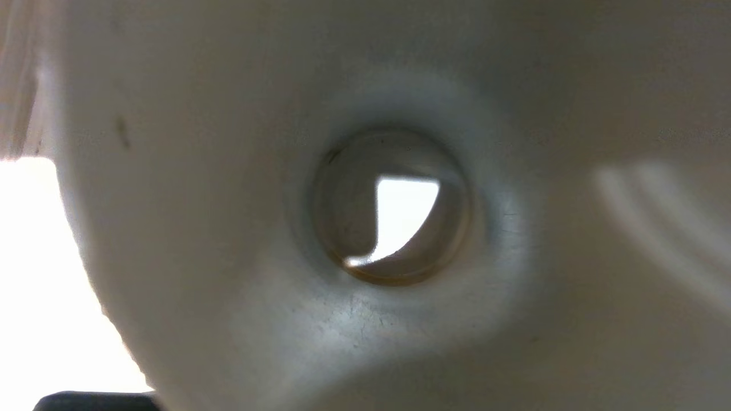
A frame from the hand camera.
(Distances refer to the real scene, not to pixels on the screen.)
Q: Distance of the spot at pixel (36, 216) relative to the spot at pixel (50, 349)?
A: distance from the spot at pixel (50, 349) to the spot at pixel (36, 216) is roughly 58 millimeters
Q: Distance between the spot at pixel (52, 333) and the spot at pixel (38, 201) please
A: The spot at pixel (38, 201) lies at a distance from the spot at pixel (52, 333) of about 58 millimeters.
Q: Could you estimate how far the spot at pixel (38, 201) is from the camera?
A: From the viewpoint of this photo, the spot at pixel (38, 201) is 160 millimeters away.
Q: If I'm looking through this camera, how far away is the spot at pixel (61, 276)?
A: From the viewpoint of this photo, the spot at pixel (61, 276) is 166 millimeters away.
